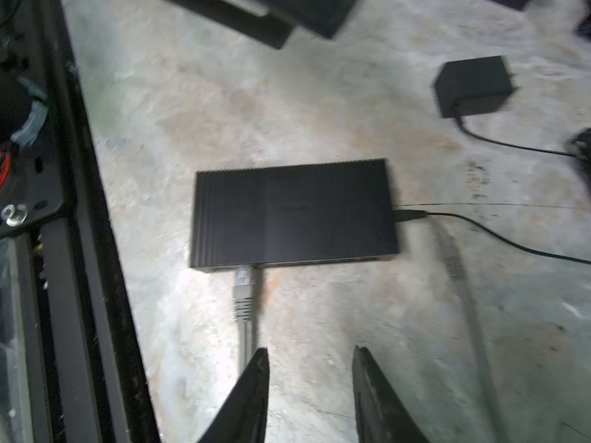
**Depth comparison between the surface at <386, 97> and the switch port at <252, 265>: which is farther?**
surface at <386, 97>

